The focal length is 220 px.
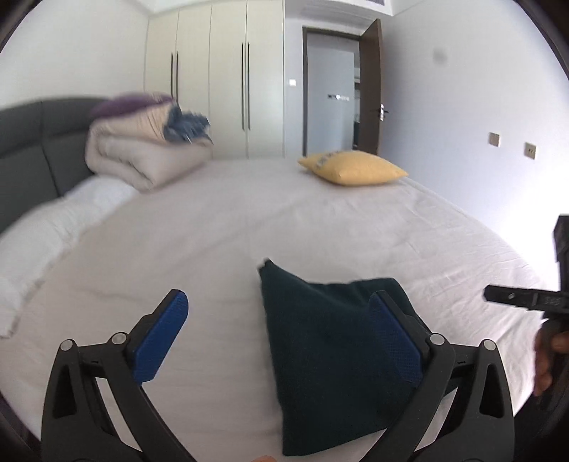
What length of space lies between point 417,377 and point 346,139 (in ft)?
14.172

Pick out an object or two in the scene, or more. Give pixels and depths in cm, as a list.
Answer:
- bed (249, 227): 66.3 cm
- rolled duvet (142, 153): 90.6 cm
- dark green sweater (331, 352): 25.8 cm
- yellow pillow (352, 167): 91.9 cm

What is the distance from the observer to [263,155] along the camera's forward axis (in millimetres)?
2481

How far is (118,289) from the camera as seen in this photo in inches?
15.72

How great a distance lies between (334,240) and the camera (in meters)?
0.591

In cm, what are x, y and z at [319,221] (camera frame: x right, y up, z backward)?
(13.5, 3.1, -69.7)

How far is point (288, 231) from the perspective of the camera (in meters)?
0.640

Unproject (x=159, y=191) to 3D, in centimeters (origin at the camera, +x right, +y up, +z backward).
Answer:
(-60.8, 20.3, -100.9)

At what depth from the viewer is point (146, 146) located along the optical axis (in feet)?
3.004

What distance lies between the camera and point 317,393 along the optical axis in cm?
20.7

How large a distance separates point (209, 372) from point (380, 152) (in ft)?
9.397

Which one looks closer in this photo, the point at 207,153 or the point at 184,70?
the point at 207,153

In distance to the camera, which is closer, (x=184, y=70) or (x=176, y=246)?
(x=176, y=246)

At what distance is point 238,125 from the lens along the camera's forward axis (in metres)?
2.266

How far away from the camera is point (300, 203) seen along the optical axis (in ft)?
2.733

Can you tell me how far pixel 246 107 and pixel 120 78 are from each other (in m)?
1.504

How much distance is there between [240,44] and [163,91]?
102.7 cm

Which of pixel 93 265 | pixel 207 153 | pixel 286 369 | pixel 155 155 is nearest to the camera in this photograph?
pixel 286 369
